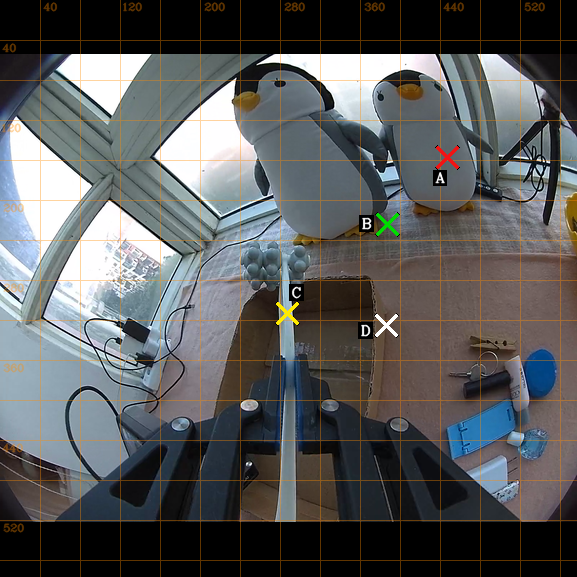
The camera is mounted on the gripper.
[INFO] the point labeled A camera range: 18 centimetres
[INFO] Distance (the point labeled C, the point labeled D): 15 centimetres
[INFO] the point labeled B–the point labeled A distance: 15 centimetres
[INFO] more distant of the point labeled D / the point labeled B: The point labeled B
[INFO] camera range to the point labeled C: 14 centimetres
